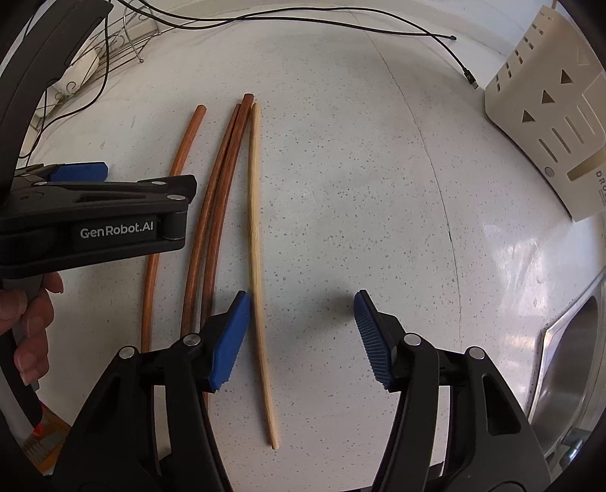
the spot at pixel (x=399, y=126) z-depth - 15.5 centimetres
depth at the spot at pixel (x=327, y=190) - 14.3 centimetres
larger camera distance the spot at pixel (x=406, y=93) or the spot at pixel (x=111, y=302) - the spot at pixel (x=406, y=93)
